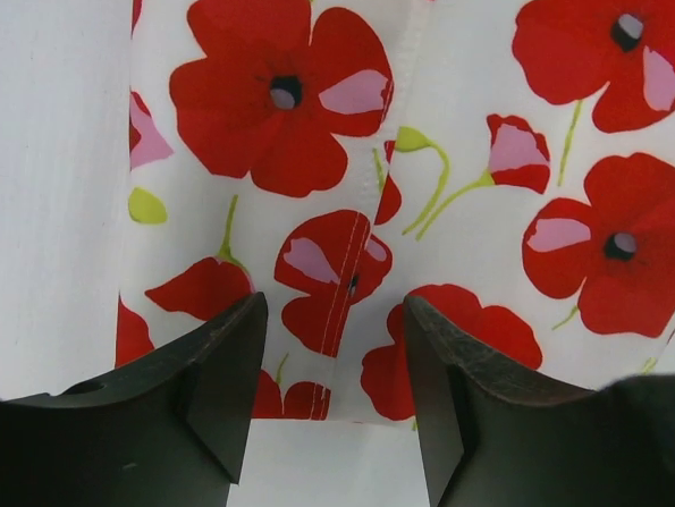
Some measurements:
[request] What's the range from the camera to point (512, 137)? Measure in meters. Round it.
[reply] 0.14m, roughly.
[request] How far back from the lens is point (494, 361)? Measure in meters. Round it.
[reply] That's 0.09m.
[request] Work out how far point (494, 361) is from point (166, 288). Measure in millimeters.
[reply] Close to 109mm.
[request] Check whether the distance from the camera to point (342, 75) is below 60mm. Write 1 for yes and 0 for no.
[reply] 0
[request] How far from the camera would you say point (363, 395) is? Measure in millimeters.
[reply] Looks like 171mm.
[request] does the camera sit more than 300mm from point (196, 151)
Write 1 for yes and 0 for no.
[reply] 0
